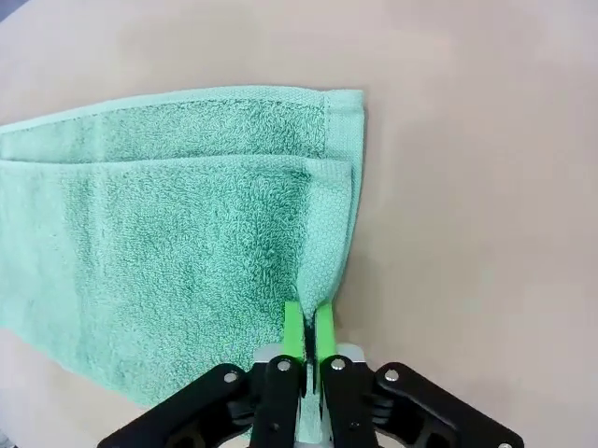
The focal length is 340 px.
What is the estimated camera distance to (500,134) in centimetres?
12.7

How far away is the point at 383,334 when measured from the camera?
15.4 cm

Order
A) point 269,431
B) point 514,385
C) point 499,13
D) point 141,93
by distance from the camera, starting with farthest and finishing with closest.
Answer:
point 141,93 → point 514,385 → point 499,13 → point 269,431

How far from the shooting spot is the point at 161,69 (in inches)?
6.32

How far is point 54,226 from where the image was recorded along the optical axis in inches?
6.97

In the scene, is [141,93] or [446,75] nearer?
[446,75]

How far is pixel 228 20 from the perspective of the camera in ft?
0.486

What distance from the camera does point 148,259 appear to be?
162 mm

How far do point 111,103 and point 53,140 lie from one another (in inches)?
2.48

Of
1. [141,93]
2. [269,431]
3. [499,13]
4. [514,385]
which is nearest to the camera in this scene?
[269,431]

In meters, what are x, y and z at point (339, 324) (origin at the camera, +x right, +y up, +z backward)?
(0.019, -0.046, -0.158)

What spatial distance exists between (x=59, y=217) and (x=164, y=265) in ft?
0.294

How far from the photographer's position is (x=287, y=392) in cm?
9.0

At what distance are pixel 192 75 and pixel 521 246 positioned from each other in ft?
0.600

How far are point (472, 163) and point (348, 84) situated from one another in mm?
65

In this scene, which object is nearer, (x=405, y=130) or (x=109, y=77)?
(x=405, y=130)

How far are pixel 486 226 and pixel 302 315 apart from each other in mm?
89

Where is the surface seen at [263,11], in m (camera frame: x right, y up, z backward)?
(-0.019, 0.109, -0.143)

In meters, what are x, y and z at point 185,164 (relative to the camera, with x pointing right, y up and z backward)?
(-0.056, 0.032, -0.155)

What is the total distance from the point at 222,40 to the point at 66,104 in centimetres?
12.6

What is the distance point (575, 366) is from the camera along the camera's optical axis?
0.130 metres

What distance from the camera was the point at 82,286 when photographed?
0.580 feet

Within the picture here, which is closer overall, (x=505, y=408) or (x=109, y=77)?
(x=505, y=408)
